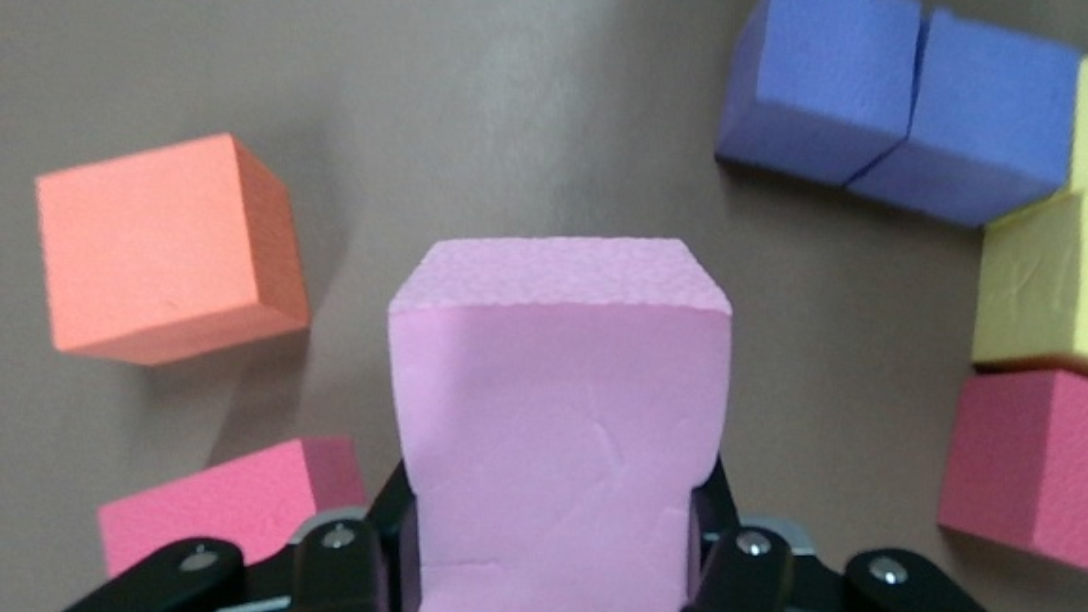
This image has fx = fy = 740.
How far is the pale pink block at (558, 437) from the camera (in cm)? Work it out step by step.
True span ≈ 5.5 cm
Endpoints: (403, 441), (721, 434)
Span in the image = √((721 − 403)² + (441 − 434)²) = 318 px
Distance from the camera = focal length × true span ÷ span in the image = 740 × 5.5 ÷ 318 = 12.8 cm
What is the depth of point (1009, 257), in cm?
30.1
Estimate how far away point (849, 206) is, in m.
0.323
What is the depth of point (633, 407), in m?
0.127
